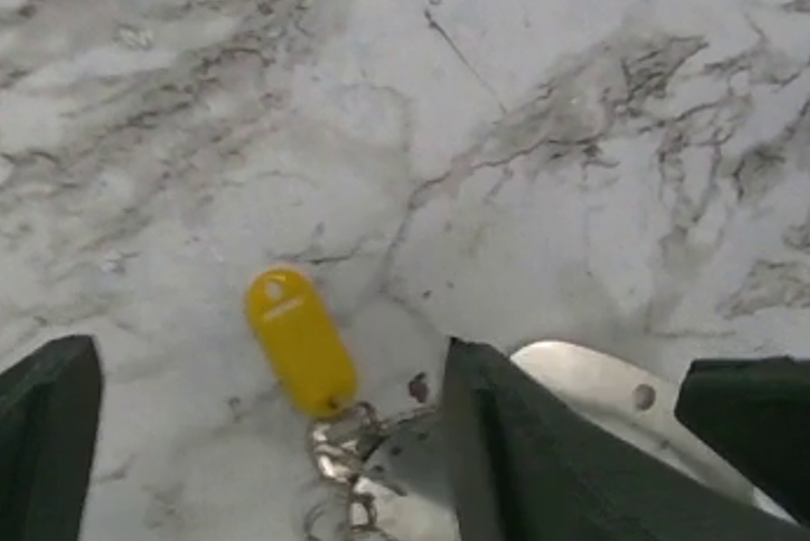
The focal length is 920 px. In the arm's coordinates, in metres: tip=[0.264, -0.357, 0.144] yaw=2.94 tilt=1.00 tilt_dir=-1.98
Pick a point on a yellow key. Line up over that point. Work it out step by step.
Yellow key: at (296, 333)
Spot straight below the gripper: (152, 348)
Error right in the image ≈ 0.044 m
Error up in the image ≈ 0.004 m
Image right, in the arm's axes = (cos(yaw), sin(yaw)) = (cos(2.94), sin(2.94)) = (-0.980, 0.200)
Image up, in the arm's axes = (-sin(yaw), cos(yaw)) = (-0.200, -0.980)
Move = error right × image right + error up × image up = 0.044 × (-0.980, 0.200) + 0.004 × (-0.200, -0.980) = (-0.044, 0.005) m
Target = tip + move = (0.264, -0.357) + (-0.044, 0.005) = (0.220, -0.352) m
Length of the move = √((-0.044)² + 0.005²) = 0.044 m
Lined up already (within 0.02 m)? 0.044 ≥ 0.02, so no
